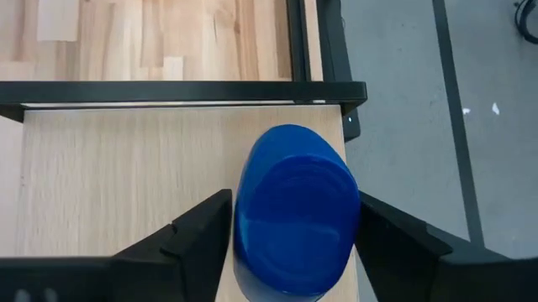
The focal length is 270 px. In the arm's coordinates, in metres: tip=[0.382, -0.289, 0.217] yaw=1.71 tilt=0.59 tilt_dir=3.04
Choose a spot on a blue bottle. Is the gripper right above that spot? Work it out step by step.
Blue bottle: at (293, 209)
Spot straight below the gripper: (293, 198)
Offset right in the picture ≈ -0.006 m
Offset up in the picture ≈ -0.004 m
Picture right, in the arm's axes = (cos(yaw), sin(yaw)) = (cos(1.71), sin(1.71)) = (-0.139, 0.990)
Picture up, in the arm's axes = (-sin(yaw), cos(yaw)) = (-0.990, -0.139)
Move = offset right × picture right + offset up × picture up = -0.006 × (-0.139, 0.990) + (-0.004) × (-0.990, -0.139) = (0.005, -0.005) m
Goal = tip + move = (0.382, -0.289) + (0.005, -0.005) = (0.387, -0.294) m
Length of the move = √(0.005² + (-0.005)²) = 0.007 m
Lined up (within 0.02 m)? 0.007 < 0.02, so yes
